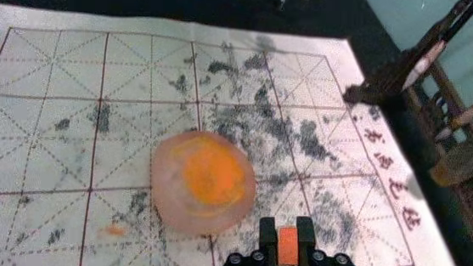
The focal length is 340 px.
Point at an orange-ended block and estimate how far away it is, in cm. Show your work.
Pixel: (287, 246)
Edge pixels: (287, 227), (287, 265)
Apparent size = 265 - 227 = 38 px
Actual size: about 1.7 cm
Distance from the camera = focal length * actual size / apparent size = 340 * 1.7 / 38 = 15.2 cm
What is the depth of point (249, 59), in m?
0.45
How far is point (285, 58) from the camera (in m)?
0.47
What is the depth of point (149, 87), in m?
0.37
